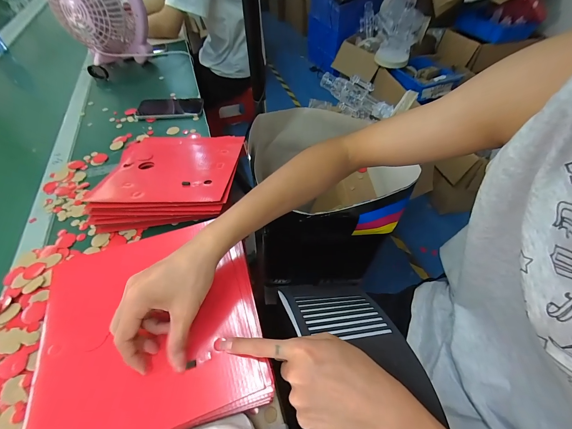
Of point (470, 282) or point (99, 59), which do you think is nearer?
point (470, 282)

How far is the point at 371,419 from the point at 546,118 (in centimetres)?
26.6

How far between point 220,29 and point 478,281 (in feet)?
3.970

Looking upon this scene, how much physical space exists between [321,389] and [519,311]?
0.235 meters

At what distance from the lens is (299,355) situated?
23.6 centimetres

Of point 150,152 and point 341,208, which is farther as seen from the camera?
point 150,152

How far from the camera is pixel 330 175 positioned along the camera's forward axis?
340 millimetres

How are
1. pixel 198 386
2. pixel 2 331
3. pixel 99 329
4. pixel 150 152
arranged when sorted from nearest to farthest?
pixel 198 386 → pixel 99 329 → pixel 2 331 → pixel 150 152

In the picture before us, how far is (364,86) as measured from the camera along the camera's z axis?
0.913m

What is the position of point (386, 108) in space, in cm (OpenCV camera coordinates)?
(32.9, -35.0, 84.3)

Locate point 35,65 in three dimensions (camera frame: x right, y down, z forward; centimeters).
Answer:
(-103.9, -61.7, 105.8)

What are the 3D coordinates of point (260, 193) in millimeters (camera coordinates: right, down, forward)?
(-31, -26, 309)

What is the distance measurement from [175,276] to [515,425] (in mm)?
398

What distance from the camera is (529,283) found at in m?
0.203

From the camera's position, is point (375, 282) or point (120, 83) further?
point (375, 282)

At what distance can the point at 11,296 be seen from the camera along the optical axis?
355 millimetres

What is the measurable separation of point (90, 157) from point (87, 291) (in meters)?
0.364

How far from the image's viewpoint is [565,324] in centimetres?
16.9

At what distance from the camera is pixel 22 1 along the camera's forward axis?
1581 millimetres

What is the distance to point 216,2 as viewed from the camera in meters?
0.955

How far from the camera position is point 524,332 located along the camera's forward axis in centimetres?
28.0

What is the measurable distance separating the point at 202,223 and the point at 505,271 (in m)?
0.370

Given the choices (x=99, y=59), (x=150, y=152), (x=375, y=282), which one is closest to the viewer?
(x=150, y=152)
